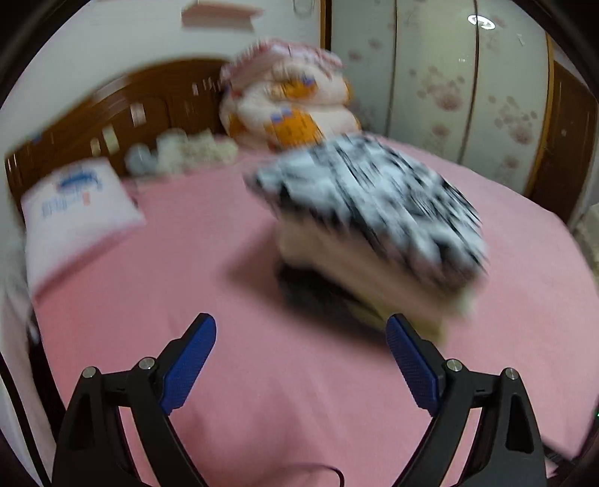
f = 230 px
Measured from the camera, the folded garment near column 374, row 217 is 214 mm away.
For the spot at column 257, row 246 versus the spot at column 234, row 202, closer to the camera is the spot at column 257, row 246.
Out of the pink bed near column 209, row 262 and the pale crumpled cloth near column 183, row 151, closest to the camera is the pink bed.
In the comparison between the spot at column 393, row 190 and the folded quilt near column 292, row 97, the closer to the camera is the spot at column 393, row 190.
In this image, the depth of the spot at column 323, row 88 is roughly 859 mm.
